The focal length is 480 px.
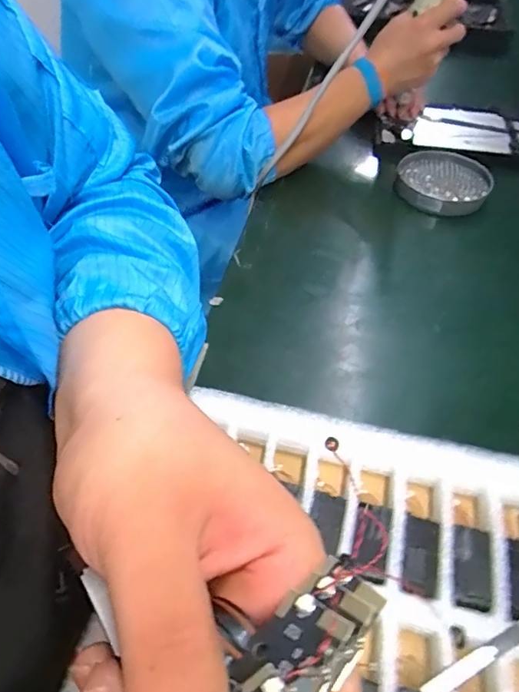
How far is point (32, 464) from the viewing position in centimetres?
21.9

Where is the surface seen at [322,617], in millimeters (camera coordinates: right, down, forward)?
(16, 70, 127)

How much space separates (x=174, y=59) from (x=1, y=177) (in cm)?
40.1

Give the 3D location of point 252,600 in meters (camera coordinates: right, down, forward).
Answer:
(-0.002, 0.072, 0.139)

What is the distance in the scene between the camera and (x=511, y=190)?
25.12 inches

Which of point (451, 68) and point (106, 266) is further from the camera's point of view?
point (451, 68)

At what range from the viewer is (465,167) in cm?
63.6

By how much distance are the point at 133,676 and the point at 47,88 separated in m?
0.26

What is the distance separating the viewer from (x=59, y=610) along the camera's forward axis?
227 millimetres

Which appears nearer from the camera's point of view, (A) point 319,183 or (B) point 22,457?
(B) point 22,457

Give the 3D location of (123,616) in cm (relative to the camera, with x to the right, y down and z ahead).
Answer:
(-3.2, 6.4, 11.5)

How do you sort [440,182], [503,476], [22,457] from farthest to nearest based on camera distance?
[440,182], [503,476], [22,457]

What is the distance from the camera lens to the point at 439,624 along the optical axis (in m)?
0.23

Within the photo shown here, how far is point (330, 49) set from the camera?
2.820 feet

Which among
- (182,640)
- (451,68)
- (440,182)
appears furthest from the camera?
(451,68)

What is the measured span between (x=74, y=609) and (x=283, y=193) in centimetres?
52.1

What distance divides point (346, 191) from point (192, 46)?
257 mm

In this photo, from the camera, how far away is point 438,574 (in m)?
0.24

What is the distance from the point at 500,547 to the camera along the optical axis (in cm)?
24.7

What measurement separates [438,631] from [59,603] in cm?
17.5

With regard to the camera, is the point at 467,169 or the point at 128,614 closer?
the point at 128,614

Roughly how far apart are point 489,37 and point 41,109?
3.891 ft

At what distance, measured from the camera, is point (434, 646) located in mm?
223
